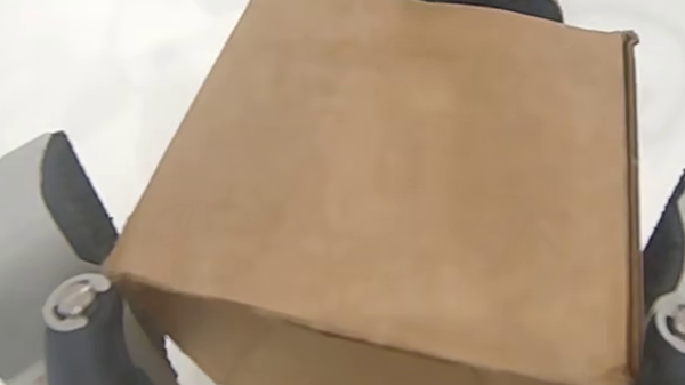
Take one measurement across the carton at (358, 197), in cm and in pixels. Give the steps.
Actual size ≈ 8.3 cm
Endpoints: (165, 153), (639, 261)
Size in pixels = √((639 - 165)² + (261 - 153)²) = 486 px
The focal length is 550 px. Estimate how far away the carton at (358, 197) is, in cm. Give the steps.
Depth = focal length × actual size / size in pixels = 550 × 8.3 / 486 = 9.4 cm
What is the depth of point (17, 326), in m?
0.08
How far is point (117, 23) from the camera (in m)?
0.22
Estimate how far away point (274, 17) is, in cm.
11.8
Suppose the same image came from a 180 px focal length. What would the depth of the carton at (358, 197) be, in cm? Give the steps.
Depth = focal length × actual size / size in pixels = 180 × 8.3 / 486 = 3.1 cm
